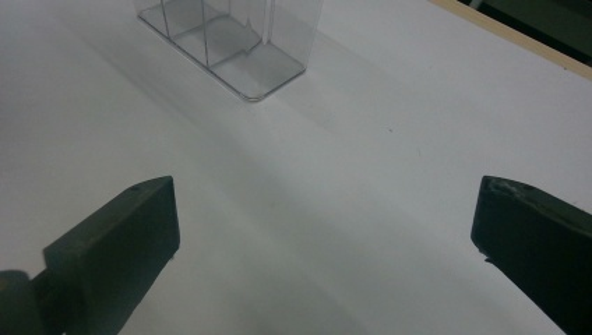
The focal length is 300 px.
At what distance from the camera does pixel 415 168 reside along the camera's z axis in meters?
0.187

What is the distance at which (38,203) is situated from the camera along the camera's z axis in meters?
0.137

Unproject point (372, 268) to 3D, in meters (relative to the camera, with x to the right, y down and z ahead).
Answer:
(0.037, 0.049, 0.146)

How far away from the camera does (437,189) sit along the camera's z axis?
0.592 ft

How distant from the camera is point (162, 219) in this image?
0.079m

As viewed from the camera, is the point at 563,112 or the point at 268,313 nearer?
the point at 268,313

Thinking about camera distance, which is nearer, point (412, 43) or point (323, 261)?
point (323, 261)

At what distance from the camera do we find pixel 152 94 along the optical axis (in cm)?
18.7

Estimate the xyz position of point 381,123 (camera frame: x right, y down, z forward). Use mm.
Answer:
(58, -29, 205)

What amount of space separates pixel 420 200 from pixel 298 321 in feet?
0.316

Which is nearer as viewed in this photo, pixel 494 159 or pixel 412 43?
pixel 494 159

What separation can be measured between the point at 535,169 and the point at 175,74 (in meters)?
0.250

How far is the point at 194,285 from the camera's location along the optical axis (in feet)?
0.421

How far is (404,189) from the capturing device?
6.94 inches

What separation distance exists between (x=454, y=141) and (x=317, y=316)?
0.492ft

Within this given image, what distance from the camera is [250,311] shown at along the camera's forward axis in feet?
0.413

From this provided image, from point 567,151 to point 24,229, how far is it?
330mm

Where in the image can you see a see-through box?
(231, 42)
